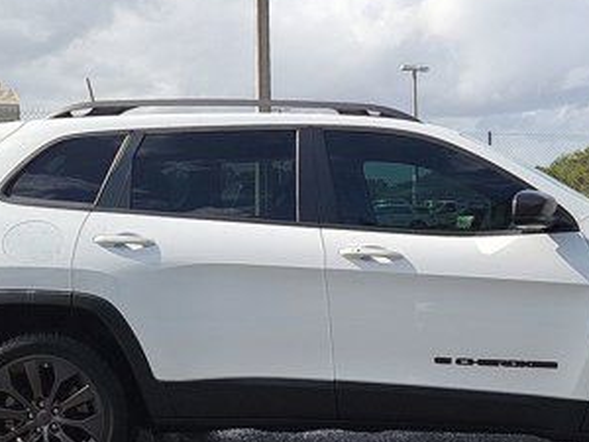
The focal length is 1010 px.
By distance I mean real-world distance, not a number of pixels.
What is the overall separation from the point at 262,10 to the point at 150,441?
9.01 m

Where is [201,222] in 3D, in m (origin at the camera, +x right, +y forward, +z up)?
(-0.41, 4.60, -0.01)

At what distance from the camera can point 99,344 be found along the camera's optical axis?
473cm

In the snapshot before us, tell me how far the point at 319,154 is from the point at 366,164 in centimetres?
22

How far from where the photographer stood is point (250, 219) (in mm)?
4604

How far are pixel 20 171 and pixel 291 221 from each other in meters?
1.30

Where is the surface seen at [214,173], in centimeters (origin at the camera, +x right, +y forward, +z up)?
(-36, 472, 21)

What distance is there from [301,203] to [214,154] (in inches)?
18.8

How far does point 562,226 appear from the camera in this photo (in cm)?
432

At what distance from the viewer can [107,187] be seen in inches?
187

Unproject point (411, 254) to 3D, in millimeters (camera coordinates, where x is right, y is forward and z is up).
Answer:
(510, 4381, -145)

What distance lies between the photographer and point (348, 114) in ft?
15.9

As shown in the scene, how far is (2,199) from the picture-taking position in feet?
15.7

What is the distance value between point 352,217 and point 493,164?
0.68 meters

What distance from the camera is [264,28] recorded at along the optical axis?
1397 centimetres

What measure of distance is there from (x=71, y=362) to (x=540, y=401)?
2.10 meters

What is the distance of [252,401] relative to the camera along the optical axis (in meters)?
4.51

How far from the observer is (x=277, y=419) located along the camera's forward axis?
4.52 meters
